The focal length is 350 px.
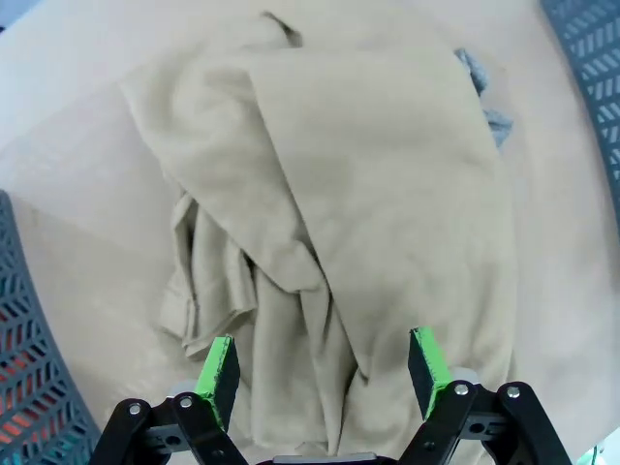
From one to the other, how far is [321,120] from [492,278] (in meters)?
0.110

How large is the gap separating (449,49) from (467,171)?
60 millimetres

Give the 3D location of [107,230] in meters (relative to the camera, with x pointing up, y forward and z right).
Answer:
(0.002, 0.207, -0.133)

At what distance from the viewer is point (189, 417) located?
0.288 ft

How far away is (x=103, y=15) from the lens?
0.194 metres

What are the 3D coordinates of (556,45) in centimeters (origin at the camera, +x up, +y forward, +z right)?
(14.5, 19.5, 19.2)

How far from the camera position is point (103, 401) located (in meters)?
0.218

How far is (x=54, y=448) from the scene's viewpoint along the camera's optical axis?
164mm

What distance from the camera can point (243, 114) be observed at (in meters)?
0.143

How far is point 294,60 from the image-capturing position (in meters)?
0.131

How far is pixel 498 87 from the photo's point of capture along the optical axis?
0.200 metres

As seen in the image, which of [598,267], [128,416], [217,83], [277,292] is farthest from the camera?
[598,267]

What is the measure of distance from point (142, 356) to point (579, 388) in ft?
1.174

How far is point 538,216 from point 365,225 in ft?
0.473

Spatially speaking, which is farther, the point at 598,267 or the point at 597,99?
the point at 598,267

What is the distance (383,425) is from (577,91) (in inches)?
10.66

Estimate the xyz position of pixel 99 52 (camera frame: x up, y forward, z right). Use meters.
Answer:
(0.128, 0.196, -0.149)

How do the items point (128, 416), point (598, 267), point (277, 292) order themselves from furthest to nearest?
point (598, 267) > point (277, 292) > point (128, 416)

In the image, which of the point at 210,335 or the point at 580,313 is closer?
the point at 210,335

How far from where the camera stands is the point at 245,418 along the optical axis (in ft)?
0.681

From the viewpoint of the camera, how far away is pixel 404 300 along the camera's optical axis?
0.154 metres

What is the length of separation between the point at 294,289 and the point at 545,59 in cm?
24.3

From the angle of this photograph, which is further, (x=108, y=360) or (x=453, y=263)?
(x=108, y=360)
